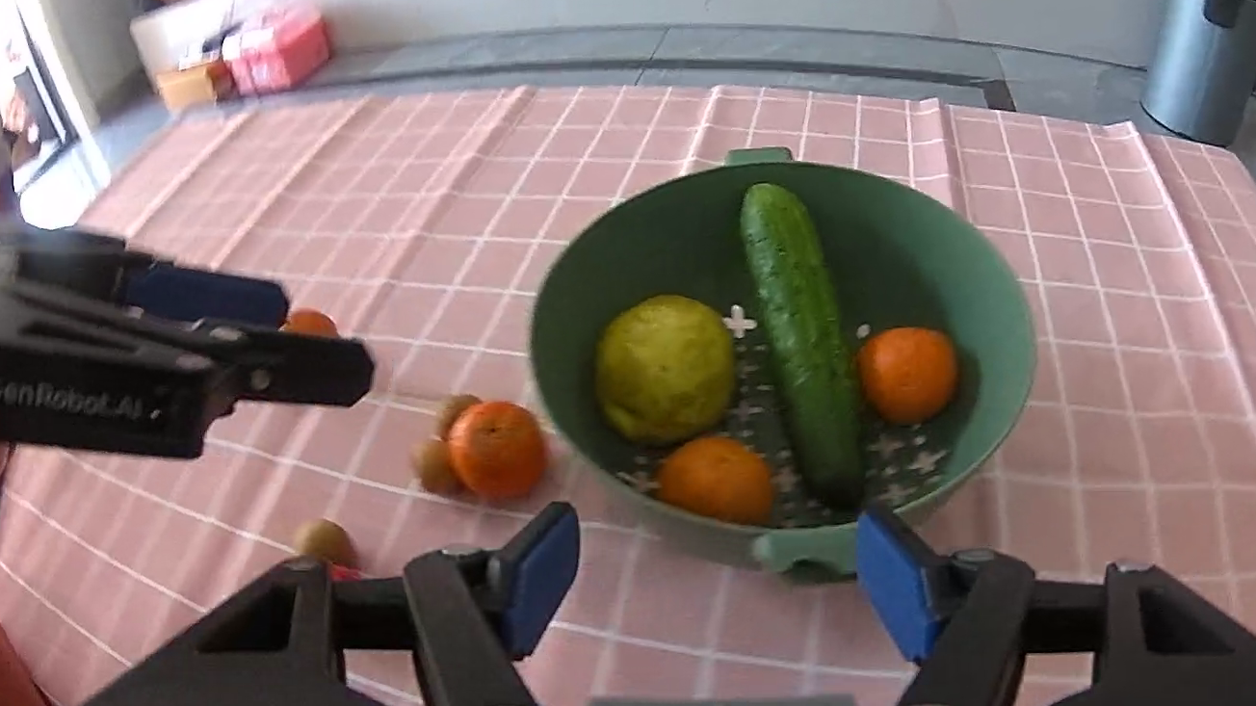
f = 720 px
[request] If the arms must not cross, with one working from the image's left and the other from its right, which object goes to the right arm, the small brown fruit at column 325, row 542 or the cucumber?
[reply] The cucumber.
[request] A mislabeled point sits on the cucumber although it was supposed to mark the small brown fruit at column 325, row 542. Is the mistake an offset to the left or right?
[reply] Right.
